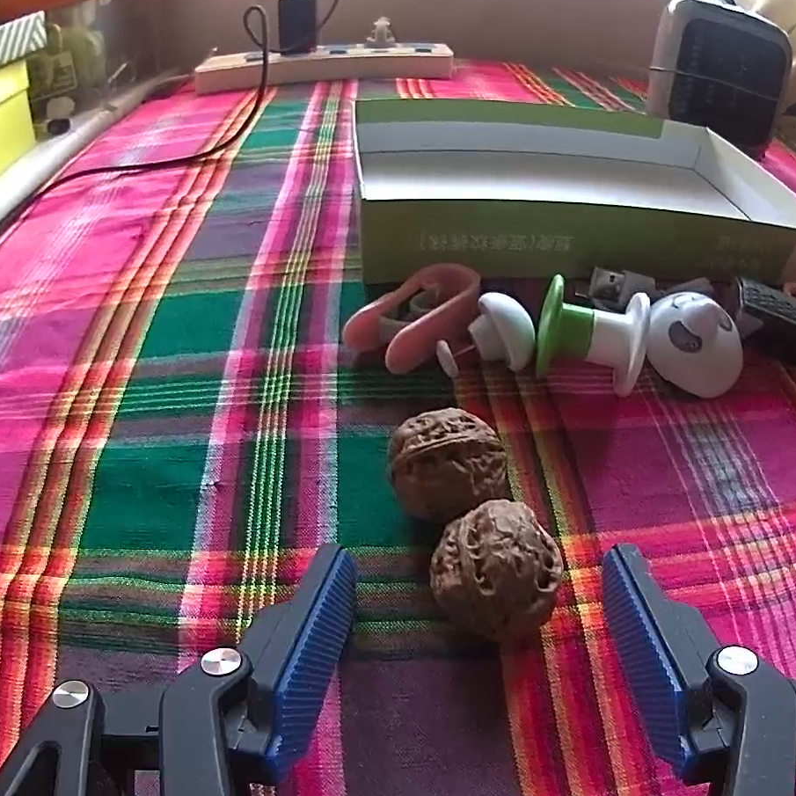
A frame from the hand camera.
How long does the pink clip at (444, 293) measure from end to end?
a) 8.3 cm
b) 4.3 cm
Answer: b
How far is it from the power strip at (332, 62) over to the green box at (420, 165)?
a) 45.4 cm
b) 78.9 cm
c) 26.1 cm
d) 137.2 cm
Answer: c
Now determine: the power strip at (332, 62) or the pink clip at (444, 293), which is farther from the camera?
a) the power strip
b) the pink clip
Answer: a
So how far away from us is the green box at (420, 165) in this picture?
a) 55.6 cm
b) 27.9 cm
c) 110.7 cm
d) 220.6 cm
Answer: b
